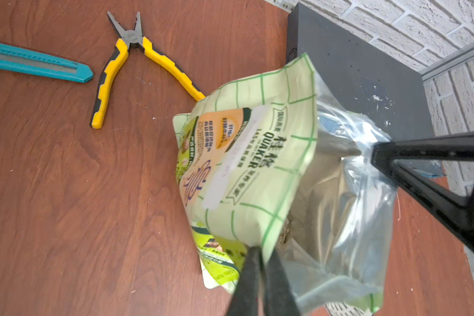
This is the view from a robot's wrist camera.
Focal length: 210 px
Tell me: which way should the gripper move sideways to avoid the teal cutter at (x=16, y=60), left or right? Right.
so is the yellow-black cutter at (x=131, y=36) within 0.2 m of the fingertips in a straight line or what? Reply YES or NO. NO.
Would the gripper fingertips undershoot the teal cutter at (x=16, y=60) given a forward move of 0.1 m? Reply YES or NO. YES.
